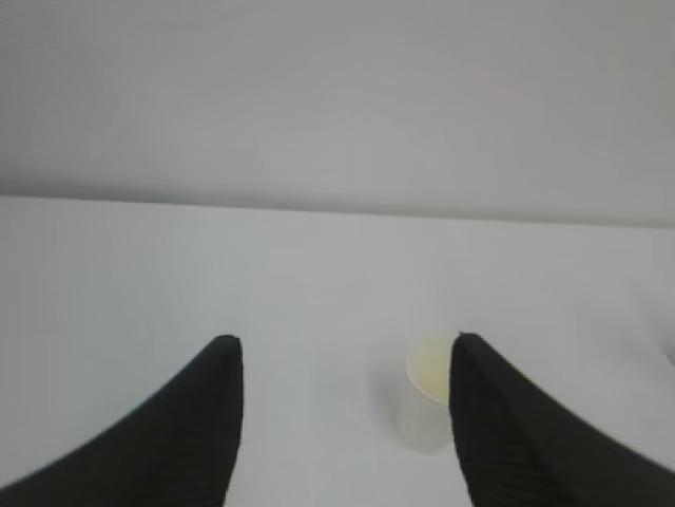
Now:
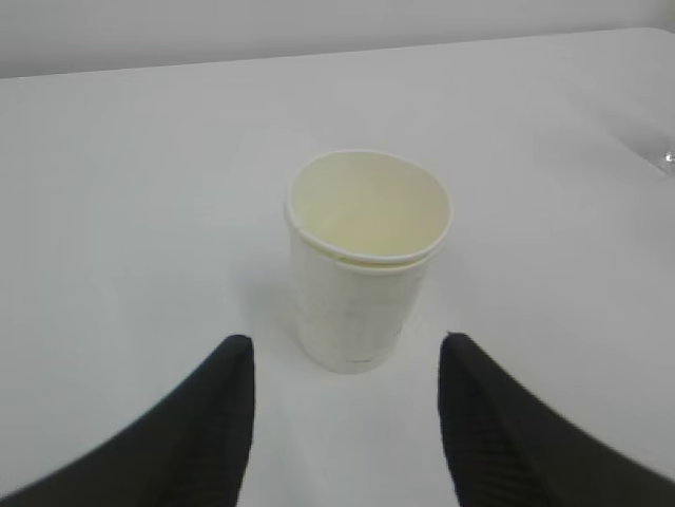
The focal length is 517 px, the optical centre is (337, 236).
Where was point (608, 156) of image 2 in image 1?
[643, 352]
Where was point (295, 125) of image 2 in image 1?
[425, 275]
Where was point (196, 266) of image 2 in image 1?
[350, 361]
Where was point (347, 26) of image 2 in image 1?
[480, 202]
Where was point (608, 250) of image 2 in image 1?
[607, 421]
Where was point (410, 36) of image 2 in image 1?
[527, 213]
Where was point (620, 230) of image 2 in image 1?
[624, 410]
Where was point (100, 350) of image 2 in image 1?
[299, 395]
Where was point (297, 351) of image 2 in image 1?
[394, 426]
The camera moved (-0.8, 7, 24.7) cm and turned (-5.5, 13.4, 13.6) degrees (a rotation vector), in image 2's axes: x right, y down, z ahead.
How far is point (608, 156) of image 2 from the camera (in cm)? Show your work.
In image 1: (643, 352)
Lens distortion: small
Without the rotation = (643, 352) rotated by (5.5, -13.4, -13.6) degrees = (506, 239)
Shift in x = 506 - 608 = -102 px
Pixels from centre = 506 - 337 = 169 px
Depth = (focal length × move right - pixels from centre × move ahead) / shift = (517 × (-0.8) - 169 × 24.7) / (-102) = (-413.6 - 4174.3) / (-102) = -4587.9 / (-102) = 45.0 cm
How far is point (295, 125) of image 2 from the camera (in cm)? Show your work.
In image 1: (425, 275)
Lens distortion: small
Without the rotation = (425, 275) rotated by (5.5, -13.4, -13.6) degrees = (305, 218)
Shift in y = 218 - 125 = 93 px
Pixels from centre = 218 - 236 = -18 px
Depth = (focal length × move down - pixels from centre × move ahead) / shift = (517 × 7 - (-18) × 24.7) / 93 = (3619 - (-444.6)) / 93 = 4063.6 / 93 = 43.7 cm
